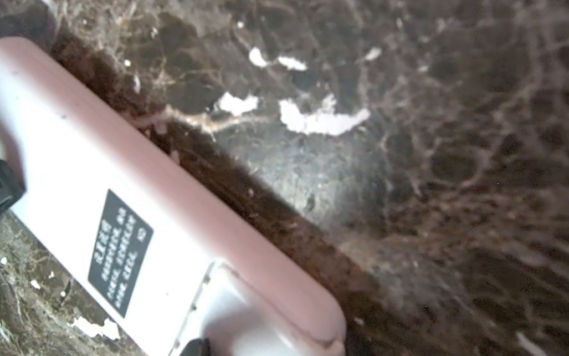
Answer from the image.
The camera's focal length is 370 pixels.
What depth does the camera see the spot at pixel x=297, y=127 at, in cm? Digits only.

8.8

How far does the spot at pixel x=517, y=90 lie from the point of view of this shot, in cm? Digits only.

6.6

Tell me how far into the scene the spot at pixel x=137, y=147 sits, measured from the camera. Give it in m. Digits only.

0.099

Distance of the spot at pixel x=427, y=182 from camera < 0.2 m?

Yes

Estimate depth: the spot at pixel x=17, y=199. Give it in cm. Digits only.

11.9

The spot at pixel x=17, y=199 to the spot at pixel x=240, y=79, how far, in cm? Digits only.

8.6

